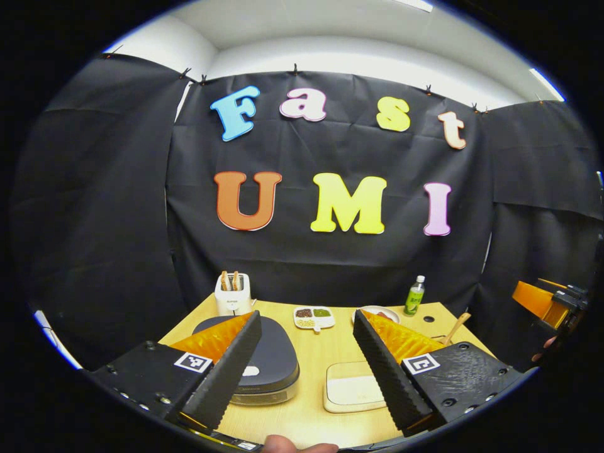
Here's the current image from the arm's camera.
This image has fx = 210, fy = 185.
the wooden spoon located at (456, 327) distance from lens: 35.7cm
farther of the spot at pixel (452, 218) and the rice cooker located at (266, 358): The spot at pixel (452, 218)
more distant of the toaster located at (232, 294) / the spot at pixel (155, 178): The spot at pixel (155, 178)
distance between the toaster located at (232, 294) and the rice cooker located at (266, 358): 32.6cm
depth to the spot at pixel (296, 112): 80.9cm
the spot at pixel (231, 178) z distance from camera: 86.1cm
